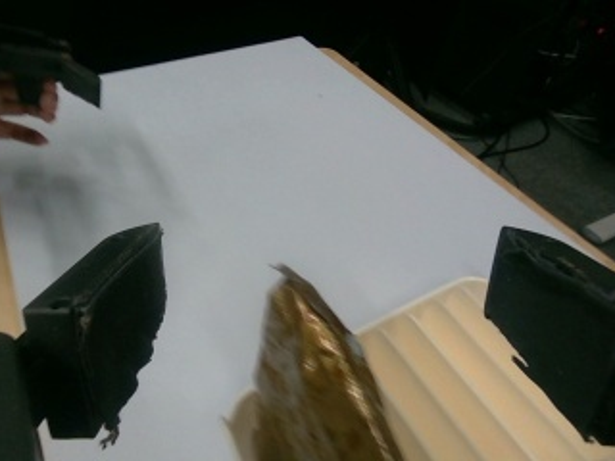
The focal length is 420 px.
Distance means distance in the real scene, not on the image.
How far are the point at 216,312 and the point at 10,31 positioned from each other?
278mm

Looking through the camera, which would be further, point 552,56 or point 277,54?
point 552,56

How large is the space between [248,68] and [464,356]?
0.53 metres

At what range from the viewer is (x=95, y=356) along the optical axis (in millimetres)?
63

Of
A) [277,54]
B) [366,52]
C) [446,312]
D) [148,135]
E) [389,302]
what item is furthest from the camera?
[366,52]

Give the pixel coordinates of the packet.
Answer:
(319, 385)

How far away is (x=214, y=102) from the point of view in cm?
56.4

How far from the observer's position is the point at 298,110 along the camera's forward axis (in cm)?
56.6

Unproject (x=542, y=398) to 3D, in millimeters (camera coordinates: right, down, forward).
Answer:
(141, 101, 257)

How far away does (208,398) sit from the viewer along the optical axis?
0.976ft

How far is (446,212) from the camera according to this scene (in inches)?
17.92

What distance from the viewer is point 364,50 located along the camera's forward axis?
1.58m

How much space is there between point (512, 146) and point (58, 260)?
5.587ft

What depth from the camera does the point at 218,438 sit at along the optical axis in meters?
0.28

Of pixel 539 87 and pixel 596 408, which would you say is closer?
pixel 596 408

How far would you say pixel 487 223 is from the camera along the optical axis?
44.8 centimetres

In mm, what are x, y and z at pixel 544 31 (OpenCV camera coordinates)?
(777, -654, 1411)

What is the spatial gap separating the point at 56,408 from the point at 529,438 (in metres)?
0.26
